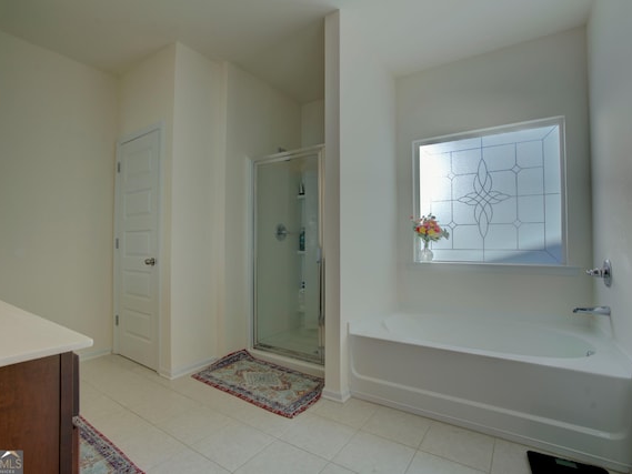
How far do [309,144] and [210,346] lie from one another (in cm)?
245

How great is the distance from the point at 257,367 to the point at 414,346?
1365mm

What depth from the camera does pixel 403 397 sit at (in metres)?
2.08

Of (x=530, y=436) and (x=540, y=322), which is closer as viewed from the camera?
(x=530, y=436)

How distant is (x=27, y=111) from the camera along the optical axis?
8.29 ft

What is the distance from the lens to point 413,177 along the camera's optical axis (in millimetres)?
3116

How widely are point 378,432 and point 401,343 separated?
526 mm

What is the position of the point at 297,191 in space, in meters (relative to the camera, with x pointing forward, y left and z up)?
(3.05, 0.18, 0.43)

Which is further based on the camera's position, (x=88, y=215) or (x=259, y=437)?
(x=88, y=215)

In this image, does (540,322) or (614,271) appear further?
(540,322)

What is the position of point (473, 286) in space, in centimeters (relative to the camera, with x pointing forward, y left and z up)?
(281, -135, -43)

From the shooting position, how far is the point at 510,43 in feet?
8.70

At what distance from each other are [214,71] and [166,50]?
42cm

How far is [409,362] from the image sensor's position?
6.78 ft

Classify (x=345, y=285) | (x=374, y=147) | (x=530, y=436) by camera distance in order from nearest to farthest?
(x=530, y=436) < (x=345, y=285) < (x=374, y=147)

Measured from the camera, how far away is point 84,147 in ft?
9.40

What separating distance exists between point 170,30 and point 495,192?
2948 mm

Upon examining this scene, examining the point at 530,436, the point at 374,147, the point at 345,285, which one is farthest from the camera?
the point at 374,147

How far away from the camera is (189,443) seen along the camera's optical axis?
171 cm

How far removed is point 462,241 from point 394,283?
71 cm

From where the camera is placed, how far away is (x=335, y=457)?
1619 millimetres

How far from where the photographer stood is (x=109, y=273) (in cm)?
304

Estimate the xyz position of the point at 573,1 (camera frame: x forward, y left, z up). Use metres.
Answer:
(2.19, -1.71, 1.56)
